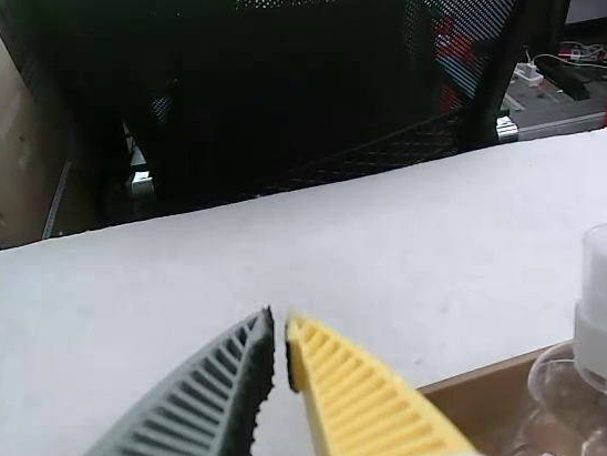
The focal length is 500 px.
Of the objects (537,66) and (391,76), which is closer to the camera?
(391,76)

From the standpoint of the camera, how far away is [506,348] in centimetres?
30.6

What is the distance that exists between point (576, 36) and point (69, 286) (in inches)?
101.22

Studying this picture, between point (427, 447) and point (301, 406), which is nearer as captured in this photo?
point (427, 447)

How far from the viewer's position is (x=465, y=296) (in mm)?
341

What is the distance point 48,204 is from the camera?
165.3 centimetres

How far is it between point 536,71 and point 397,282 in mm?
2137

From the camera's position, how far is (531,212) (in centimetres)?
39.6

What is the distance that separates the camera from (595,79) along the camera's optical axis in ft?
6.69

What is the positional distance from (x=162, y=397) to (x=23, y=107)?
5.991 ft

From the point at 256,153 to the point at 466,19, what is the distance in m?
0.30

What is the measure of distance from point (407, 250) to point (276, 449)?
0.580ft

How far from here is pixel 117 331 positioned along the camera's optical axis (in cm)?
35.7

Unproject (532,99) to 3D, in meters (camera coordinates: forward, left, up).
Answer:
(1.983, -0.907, 0.509)

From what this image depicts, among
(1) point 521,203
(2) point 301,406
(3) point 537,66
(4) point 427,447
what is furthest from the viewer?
(3) point 537,66

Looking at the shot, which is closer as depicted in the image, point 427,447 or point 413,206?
point 427,447

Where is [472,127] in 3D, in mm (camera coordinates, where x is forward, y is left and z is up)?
(698, -236, 141)

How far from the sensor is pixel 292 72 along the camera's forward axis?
0.57 m

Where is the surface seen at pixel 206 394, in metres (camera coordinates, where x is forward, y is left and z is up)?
(0.099, 0.019, -0.033)

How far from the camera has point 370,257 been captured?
1.245 feet

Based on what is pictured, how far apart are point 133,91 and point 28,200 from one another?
1149mm

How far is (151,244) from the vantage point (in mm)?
426

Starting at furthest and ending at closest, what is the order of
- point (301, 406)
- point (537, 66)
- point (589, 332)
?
1. point (537, 66)
2. point (301, 406)
3. point (589, 332)
